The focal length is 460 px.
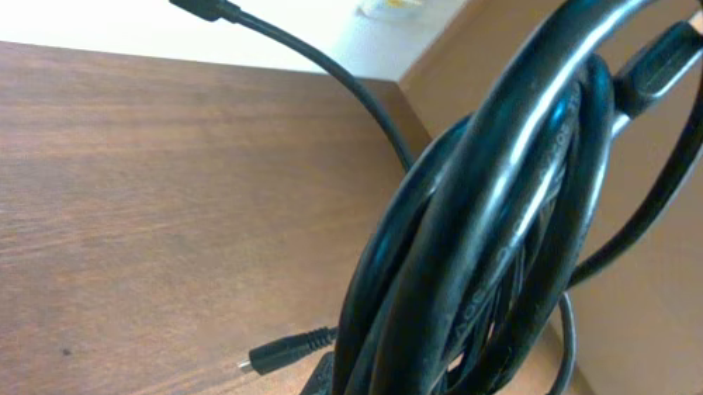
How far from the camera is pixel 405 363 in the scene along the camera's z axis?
0.058m

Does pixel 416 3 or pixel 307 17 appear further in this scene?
pixel 416 3

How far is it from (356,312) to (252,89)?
64.4cm

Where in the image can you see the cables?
(518, 231)

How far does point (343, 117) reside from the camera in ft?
2.546

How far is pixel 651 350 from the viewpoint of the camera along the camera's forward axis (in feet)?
2.237

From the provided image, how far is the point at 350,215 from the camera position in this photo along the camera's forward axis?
2.124ft

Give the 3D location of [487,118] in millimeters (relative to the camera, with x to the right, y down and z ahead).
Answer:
(18, -10, 59)

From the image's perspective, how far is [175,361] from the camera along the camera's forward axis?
406mm

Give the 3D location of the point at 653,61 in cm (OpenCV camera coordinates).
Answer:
(6.1, -2.7, 8.9)

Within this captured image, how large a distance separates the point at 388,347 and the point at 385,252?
0.060ft

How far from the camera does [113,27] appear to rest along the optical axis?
54.2cm

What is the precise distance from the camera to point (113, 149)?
49.4 cm

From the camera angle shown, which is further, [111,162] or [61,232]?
[111,162]

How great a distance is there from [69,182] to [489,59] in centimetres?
68.3

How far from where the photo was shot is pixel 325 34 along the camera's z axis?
72.4cm

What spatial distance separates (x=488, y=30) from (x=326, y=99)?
0.322m

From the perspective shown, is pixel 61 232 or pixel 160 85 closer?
pixel 61 232
